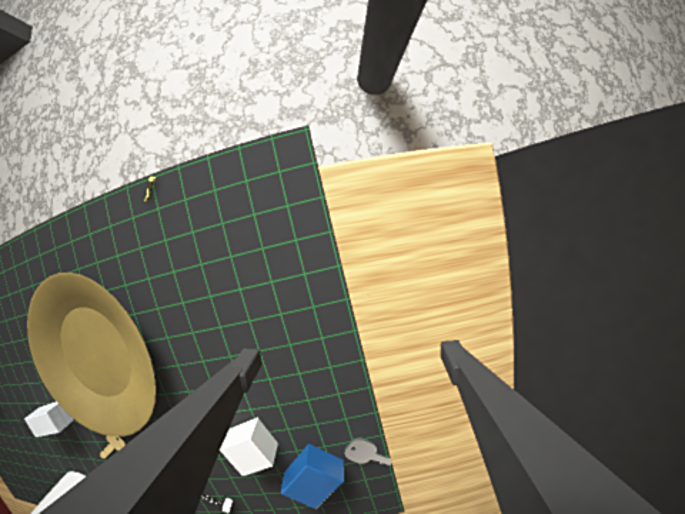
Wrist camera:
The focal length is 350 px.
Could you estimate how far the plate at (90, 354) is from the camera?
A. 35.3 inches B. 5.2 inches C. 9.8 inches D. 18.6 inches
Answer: C
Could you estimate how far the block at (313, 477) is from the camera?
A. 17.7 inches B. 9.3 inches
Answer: B
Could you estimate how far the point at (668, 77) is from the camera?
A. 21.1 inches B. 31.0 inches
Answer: B
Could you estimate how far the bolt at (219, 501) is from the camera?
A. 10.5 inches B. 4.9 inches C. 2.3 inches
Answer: A
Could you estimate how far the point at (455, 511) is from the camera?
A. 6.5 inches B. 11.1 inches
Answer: B
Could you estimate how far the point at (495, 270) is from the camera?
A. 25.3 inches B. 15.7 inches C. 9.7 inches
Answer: C
